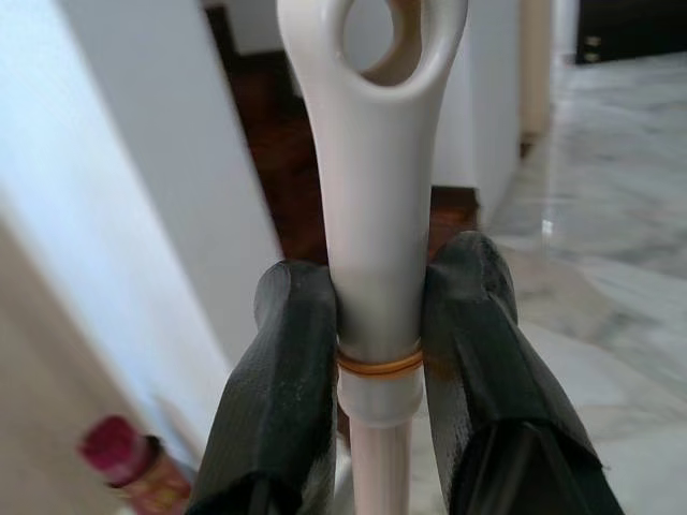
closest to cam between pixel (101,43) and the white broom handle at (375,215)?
the white broom handle at (375,215)
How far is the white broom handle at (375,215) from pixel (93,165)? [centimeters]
49.5 cm
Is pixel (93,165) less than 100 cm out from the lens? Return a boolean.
true
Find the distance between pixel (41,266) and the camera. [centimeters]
79.3 cm
